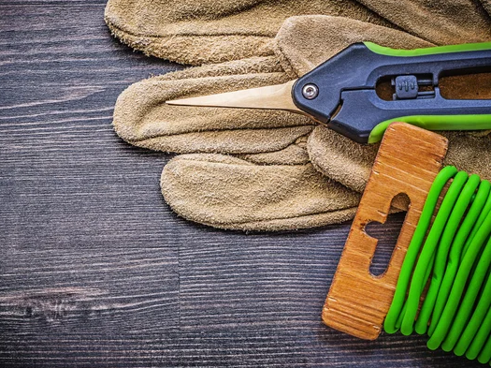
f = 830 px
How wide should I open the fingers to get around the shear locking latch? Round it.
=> 1 cm.
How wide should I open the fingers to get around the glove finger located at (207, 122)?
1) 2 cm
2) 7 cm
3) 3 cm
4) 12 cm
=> 3)
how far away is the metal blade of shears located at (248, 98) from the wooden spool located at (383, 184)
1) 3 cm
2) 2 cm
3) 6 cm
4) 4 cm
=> 3)
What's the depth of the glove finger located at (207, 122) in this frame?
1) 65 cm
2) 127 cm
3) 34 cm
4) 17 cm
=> 3)
